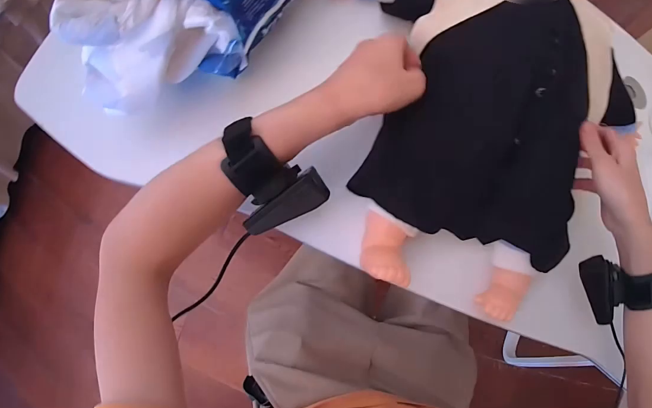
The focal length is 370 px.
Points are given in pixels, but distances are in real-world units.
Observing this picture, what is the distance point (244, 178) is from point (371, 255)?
122mm

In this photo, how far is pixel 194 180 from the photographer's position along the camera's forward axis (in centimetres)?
24.9

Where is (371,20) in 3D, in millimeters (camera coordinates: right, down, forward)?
(44, -212, 385)

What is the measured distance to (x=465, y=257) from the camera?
0.319 meters

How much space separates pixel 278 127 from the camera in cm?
24.6

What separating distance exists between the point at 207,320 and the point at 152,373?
82.4 centimetres

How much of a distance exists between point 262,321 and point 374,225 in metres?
0.297

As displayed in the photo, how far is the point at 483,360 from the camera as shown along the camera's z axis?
99.8 cm

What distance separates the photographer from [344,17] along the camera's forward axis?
389 millimetres

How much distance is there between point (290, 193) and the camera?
0.914ft

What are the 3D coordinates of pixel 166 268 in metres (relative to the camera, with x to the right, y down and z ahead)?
(-0.115, 0.045, 0.240)

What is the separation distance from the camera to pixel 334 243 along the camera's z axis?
337 mm

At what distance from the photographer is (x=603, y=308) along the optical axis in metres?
0.269

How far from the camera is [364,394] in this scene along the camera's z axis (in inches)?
15.99

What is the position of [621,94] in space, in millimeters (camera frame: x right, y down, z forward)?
(362, -140, 332)
